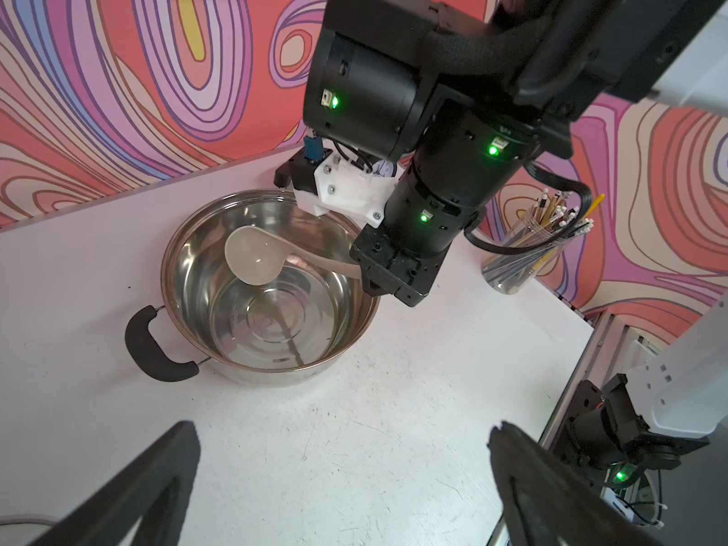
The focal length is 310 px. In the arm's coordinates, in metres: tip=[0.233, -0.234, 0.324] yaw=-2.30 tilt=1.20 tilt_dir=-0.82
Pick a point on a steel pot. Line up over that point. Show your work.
Steel pot: pixel (272, 332)
Where the gripper would land: (282, 520)
Gap right in the picture: about -0.041 m
Gap up in the picture: about 0.202 m
Picture right, in the arm's axes = (cos(yaw), sin(yaw)) = (cos(-2.30), sin(-2.30)) = (-0.666, -0.746)
Picture up, in the arm's axes = (-sin(yaw), cos(yaw)) = (0.746, -0.666)
Move = gap right * picture right + gap up * picture up = -0.041 * (-0.666, -0.746) + 0.202 * (0.746, -0.666) = (0.178, -0.104) m
Goal = tip + move = (0.233, -0.234) + (0.178, -0.104) = (0.411, -0.338) m
Length of the move = sqrt(0.178^2 + (-0.104)^2) = 0.206 m
Lined up before moving (within 0.02 m)? 0.206 >= 0.02, so no
